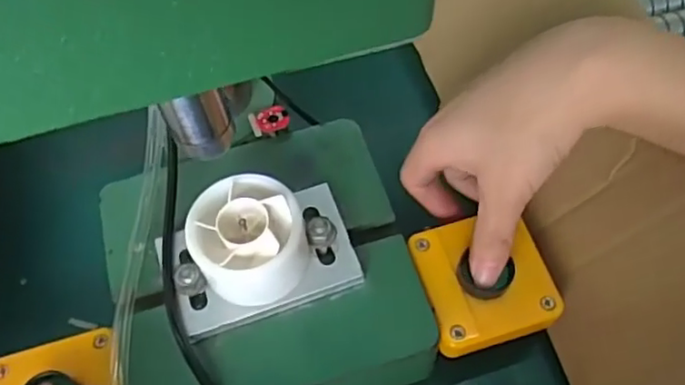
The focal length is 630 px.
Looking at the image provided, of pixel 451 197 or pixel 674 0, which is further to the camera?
pixel 674 0

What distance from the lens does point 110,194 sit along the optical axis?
0.37 metres

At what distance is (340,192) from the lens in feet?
1.17

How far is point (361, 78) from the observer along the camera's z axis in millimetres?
482

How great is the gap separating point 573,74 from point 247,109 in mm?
202

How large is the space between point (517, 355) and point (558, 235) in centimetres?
7.4

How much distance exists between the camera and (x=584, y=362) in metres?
0.34

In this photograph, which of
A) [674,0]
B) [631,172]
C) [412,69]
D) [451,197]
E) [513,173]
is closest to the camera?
[513,173]

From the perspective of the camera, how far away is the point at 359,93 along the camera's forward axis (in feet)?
1.58

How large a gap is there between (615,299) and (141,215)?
0.845 ft

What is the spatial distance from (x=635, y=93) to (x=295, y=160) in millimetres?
185

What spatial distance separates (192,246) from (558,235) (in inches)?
8.02

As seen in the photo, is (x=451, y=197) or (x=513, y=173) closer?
(x=513, y=173)

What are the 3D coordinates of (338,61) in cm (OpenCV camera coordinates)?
(-0.3, -10.1, 48.1)

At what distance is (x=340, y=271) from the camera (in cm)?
32.7

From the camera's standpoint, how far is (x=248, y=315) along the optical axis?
32.1cm

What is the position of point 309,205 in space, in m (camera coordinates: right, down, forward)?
(-0.018, 0.007, 0.347)

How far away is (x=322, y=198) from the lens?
35.0cm

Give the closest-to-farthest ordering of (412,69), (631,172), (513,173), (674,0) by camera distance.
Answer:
(513,173) → (631,172) → (674,0) → (412,69)

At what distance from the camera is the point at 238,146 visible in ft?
1.23

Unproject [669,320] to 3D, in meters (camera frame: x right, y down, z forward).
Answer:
(0.158, 0.062, 0.303)

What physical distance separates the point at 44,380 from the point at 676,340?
0.31 m

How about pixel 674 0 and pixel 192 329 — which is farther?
pixel 674 0
